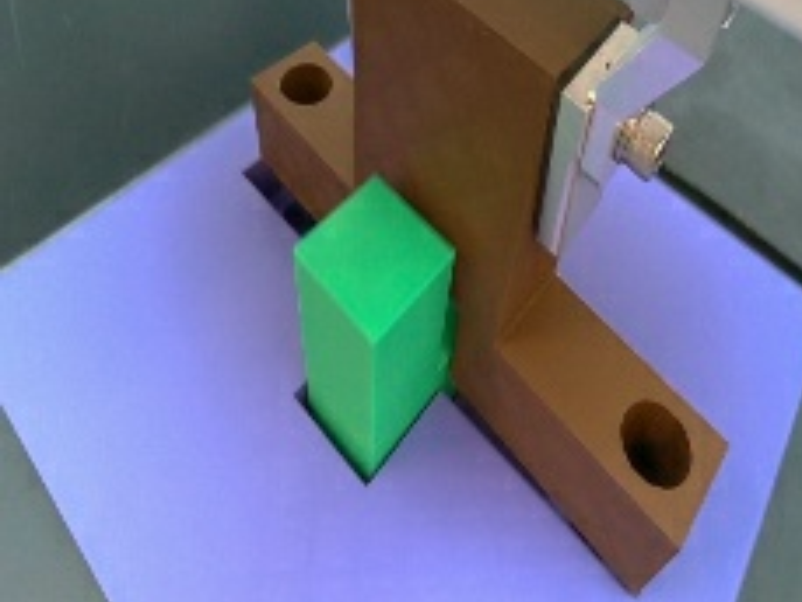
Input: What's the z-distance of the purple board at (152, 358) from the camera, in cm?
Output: 17.7 cm, roughly.
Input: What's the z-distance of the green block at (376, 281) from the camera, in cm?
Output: 13.6 cm, roughly.
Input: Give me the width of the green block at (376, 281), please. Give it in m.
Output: I'd say 0.039 m.
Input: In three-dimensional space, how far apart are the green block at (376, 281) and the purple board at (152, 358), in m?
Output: About 0.090 m apart.
